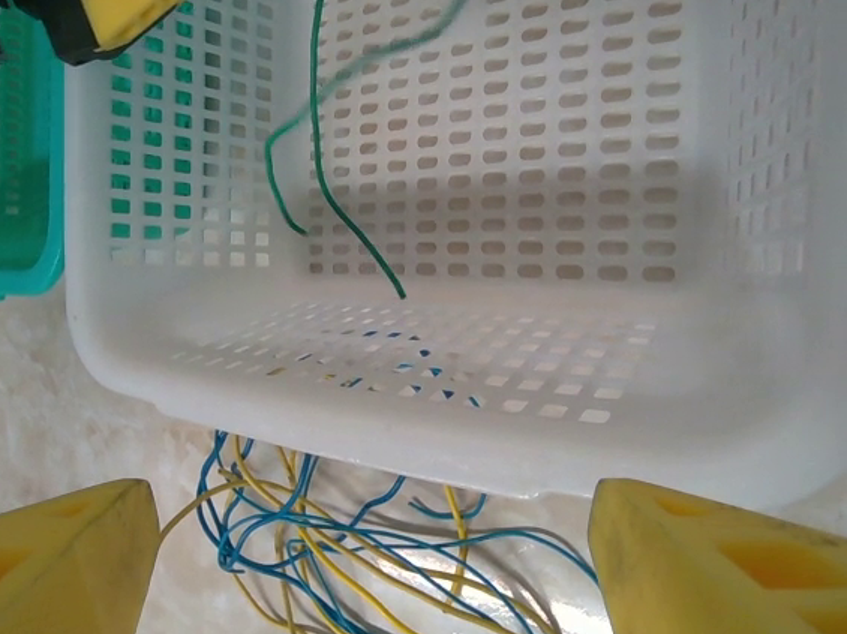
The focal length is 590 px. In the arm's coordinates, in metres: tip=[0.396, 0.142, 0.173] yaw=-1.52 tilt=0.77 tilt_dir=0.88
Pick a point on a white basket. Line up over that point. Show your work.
White basket: pixel (598, 180)
Where the gripper would land: (509, 441)
Offset right in the image ≈ -0.002 m
Offset up in the image ≈ 0.078 m
Image right, in the arm's axes = (cos(yaw), sin(yaw)) = (cos(-1.52), sin(-1.52)) = (0.051, -0.999)
Image up, in the arm's axes = (-sin(yaw), cos(yaw)) = (0.999, 0.051)
Move = offset right · image right + offset up · image up = -0.002 · (0.051, -0.999) + 0.078 · (0.999, 0.051) = (0.078, 0.006) m
New position = tip + move = (0.396, 0.142) + (0.078, 0.006) = (0.474, 0.148) m
Length of the move = √(0.078² + 0.006²) = 0.078 m
Lined up to begin with (within 0.02 m)? 0.078 ≥ 0.02, so no
